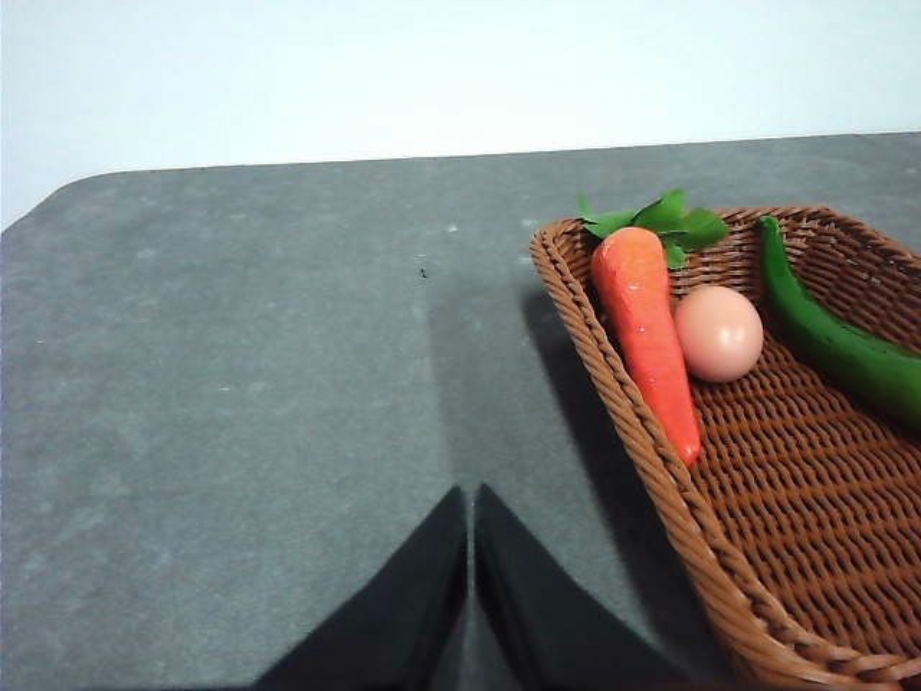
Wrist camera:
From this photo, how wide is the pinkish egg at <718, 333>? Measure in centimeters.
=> Approximately 4.1 centimeters.
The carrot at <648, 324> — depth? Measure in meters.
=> Approximately 0.318 meters.
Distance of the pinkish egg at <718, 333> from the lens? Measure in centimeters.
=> Approximately 31.7 centimeters.
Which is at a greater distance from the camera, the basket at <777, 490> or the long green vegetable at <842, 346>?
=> The long green vegetable.
